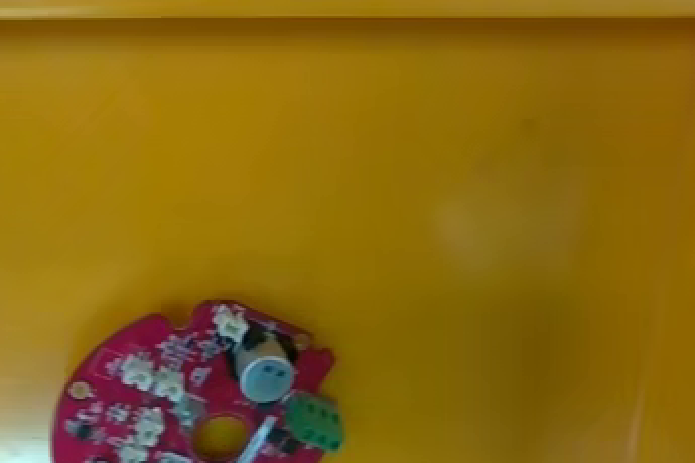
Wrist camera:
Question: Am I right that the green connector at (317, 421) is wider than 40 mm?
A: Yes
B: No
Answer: B

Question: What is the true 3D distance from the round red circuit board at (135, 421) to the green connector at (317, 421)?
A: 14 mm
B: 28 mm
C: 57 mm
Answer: C

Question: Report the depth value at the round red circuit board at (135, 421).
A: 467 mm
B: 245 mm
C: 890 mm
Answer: B

